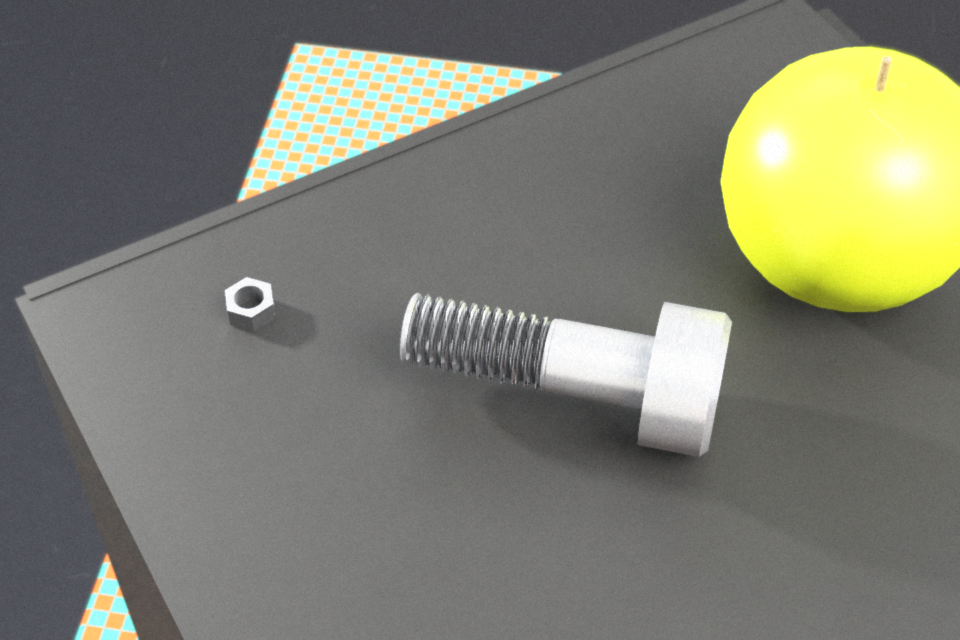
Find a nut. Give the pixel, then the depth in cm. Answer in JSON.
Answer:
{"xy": [247, 294], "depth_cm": 45.5}

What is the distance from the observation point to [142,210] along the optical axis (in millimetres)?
1756

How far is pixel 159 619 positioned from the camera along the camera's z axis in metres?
0.446

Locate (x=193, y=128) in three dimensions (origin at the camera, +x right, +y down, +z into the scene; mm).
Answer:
(-330, -220, 1836)

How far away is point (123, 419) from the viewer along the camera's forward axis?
0.432 metres

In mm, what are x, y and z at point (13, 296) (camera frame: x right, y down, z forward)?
(-491, -25, 1679)

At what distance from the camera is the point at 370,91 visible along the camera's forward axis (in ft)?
3.272

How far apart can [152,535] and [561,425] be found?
0.111m

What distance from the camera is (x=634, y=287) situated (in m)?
0.460

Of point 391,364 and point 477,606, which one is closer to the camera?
point 477,606

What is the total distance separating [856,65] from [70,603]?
1176mm

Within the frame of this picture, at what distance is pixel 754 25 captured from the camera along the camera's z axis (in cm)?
53.2

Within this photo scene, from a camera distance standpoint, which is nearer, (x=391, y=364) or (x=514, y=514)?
(x=514, y=514)

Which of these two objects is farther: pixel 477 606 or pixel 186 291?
pixel 186 291

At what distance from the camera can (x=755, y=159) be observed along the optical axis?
0.421m

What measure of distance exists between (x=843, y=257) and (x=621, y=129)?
110 mm

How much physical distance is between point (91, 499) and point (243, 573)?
0.442 ft

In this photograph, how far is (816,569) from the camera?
0.401m
